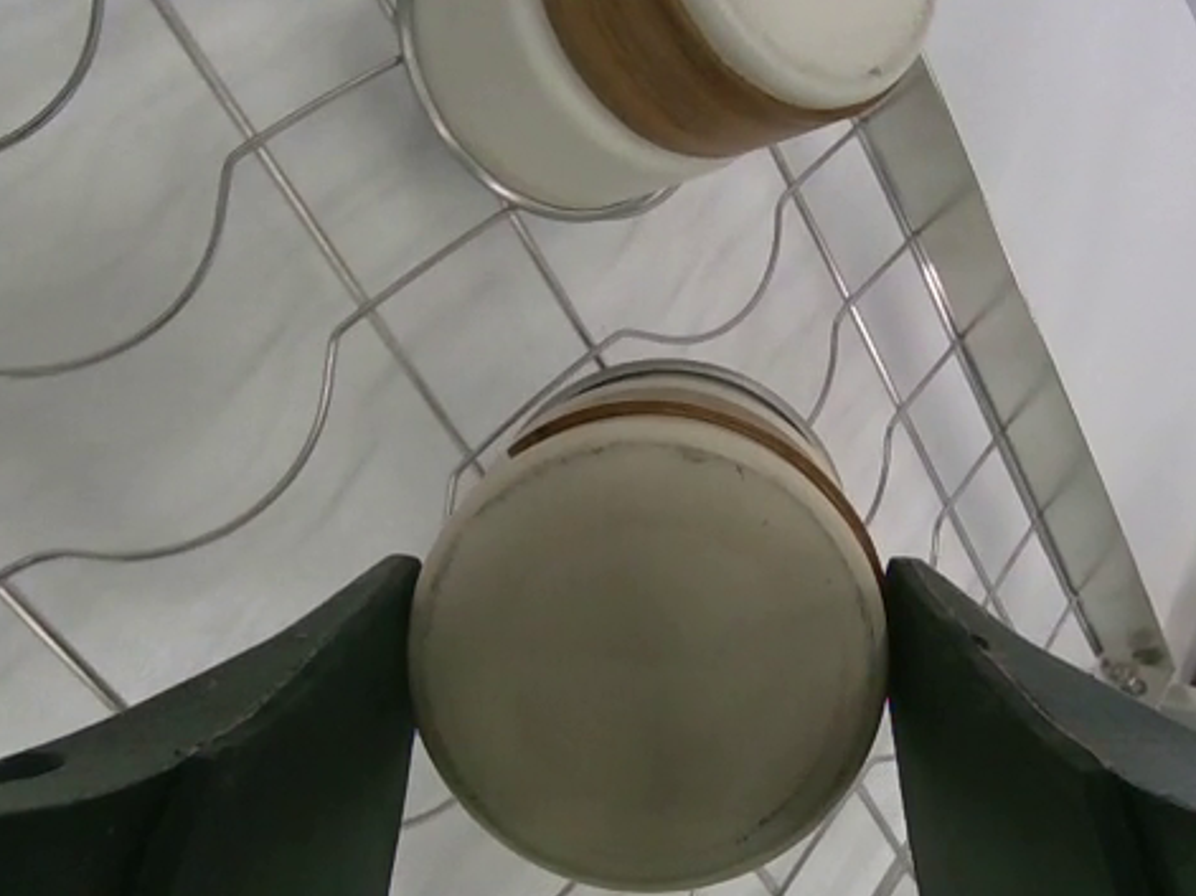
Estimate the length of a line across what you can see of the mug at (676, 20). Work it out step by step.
Real size ≈ 10.5 cm
Opposite edges: (399, 20), (928, 20)
Apparent size = 928 - 399 = 529 px
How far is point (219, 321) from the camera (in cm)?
22.8
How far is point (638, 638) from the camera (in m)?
0.124
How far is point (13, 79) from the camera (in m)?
0.204
